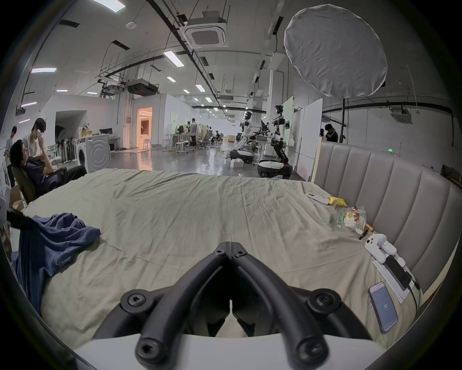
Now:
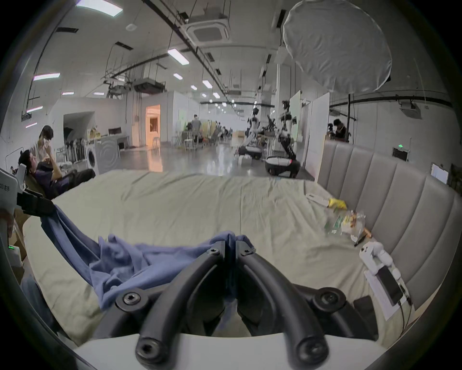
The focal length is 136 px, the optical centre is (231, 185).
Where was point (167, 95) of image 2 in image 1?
[160, 98]
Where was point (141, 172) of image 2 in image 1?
[134, 171]
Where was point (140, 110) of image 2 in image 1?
[132, 111]
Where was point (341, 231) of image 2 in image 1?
[345, 226]
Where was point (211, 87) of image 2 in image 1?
[203, 91]
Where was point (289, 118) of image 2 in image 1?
[283, 122]
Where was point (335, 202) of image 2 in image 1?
[335, 200]
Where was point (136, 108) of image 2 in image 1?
[128, 109]
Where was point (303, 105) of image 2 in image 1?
[295, 110]
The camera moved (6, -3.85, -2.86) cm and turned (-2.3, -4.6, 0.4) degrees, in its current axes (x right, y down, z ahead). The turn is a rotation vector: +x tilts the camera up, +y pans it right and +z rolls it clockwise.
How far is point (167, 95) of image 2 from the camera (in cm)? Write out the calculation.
Same point in image 1: (160, 98)
Lens distortion: too large to triangulate
Depth: about 562.8 cm
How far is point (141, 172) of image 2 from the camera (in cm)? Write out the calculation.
Same point in image 1: (134, 171)
Lens distortion: too large to triangulate
Depth: about 99.1 cm
